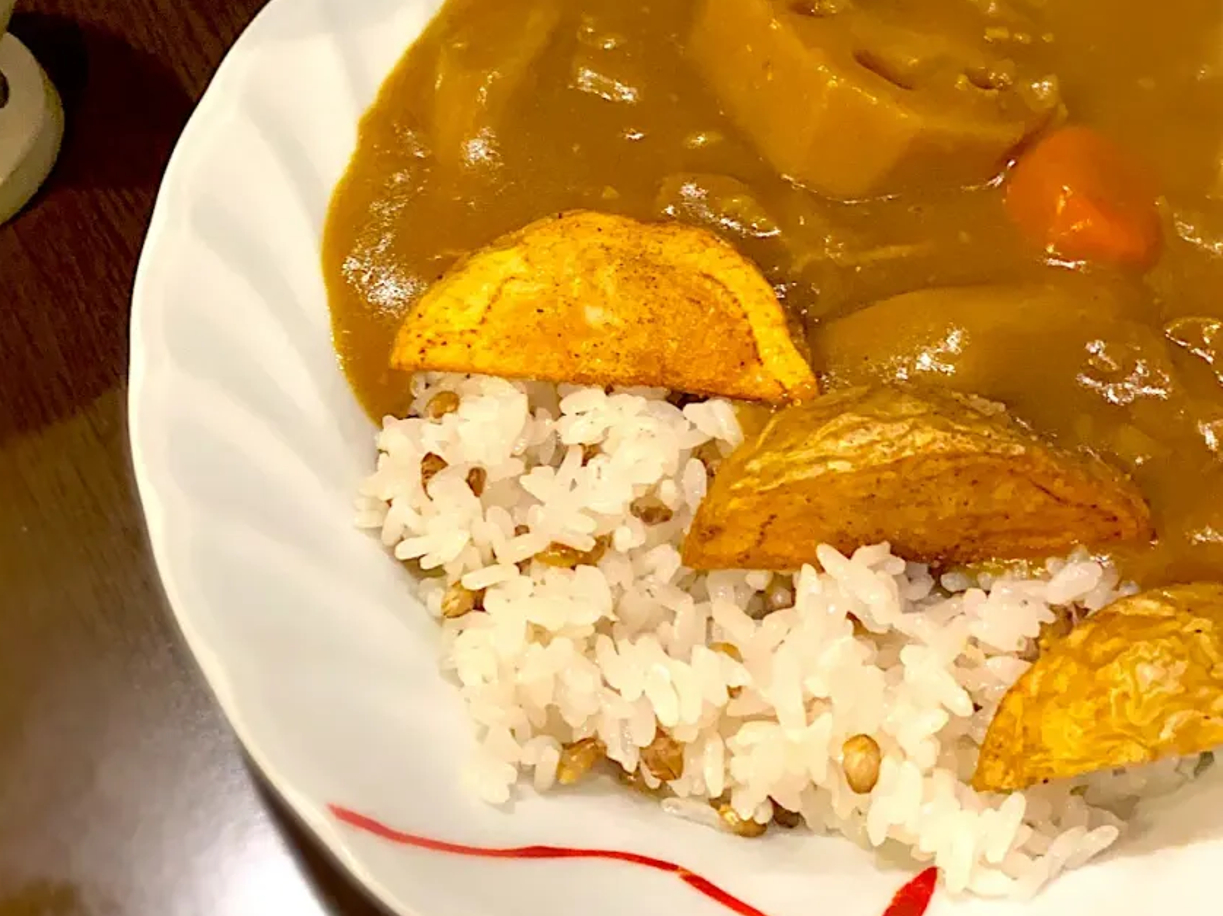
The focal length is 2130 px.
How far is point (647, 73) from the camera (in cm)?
41.1
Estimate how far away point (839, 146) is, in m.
0.390
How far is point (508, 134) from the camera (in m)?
0.403
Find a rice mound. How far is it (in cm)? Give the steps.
Pixel: (718, 635)
Endpoints: (375, 473), (1117, 826)
Size in the image = sqrt((1117 - 375)^2 + (826 - 473)^2) = 822 px
Actual size ≈ 13.9 cm
Distance from the camera = focal length * actual size / size in the image = 2130 * 13.9 / 822 = 36.0 cm
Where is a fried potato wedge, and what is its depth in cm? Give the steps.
Pixel: (909, 486)
Endpoints: (710, 486), (1137, 493)
Size in the image = sqrt((1137 - 710)^2 + (493 - 486)^2) = 427 px
Actual size ≈ 7.0 cm
Distance from the camera = focal length * actual size / size in the image = 2130 * 7.0 / 427 = 34.9 cm
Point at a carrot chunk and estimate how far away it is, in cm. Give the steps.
Pixel: (1083, 202)
Endpoints: (1019, 158), (1158, 250)
Size in the image = sqrt((1158 - 1019)^2 + (250 - 158)^2) = 167 px
Actual size ≈ 3.0 cm
Distance from the camera = focal length * actual size / size in the image = 2130 * 3.0 / 167 = 38.3 cm
